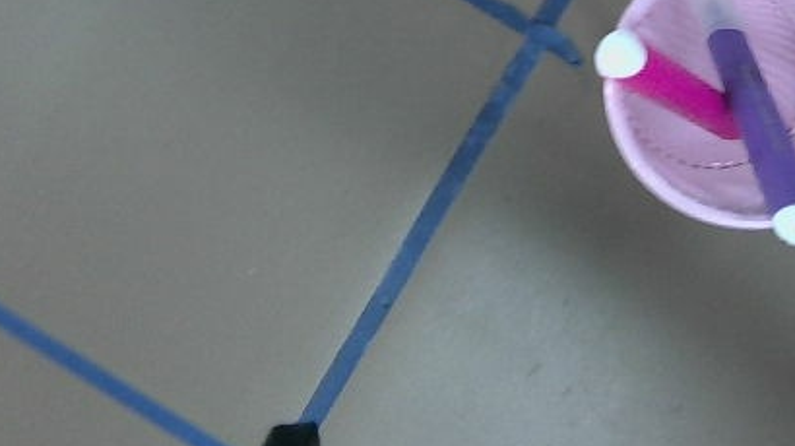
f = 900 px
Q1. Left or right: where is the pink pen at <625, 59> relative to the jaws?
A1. Should be right.

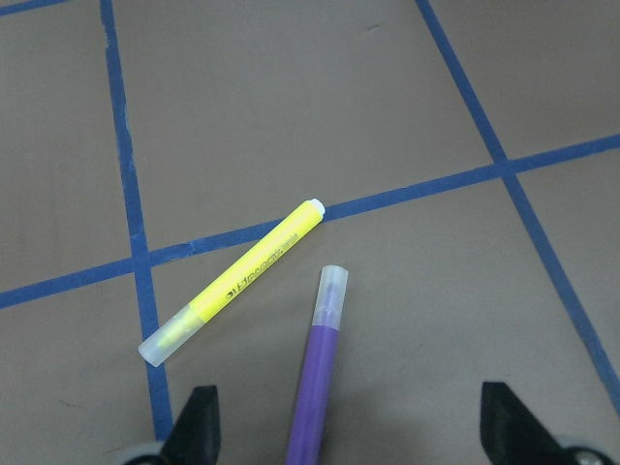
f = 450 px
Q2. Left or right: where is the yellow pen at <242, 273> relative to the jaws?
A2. Should be left.

